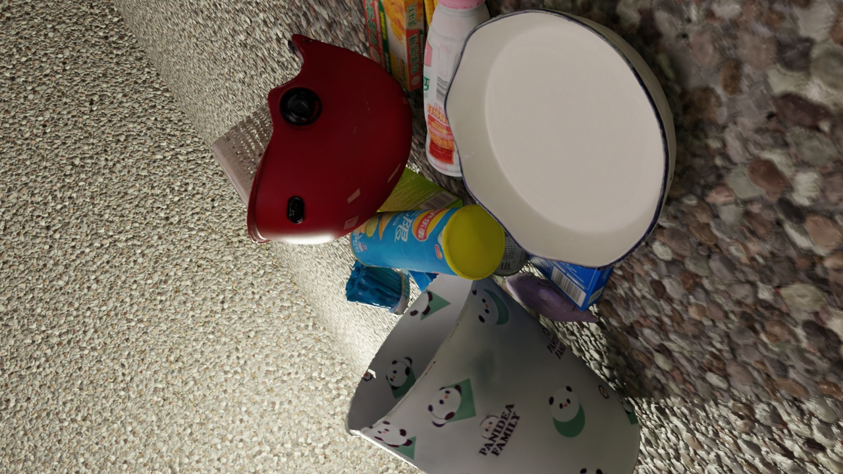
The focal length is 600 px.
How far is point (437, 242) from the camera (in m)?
0.618
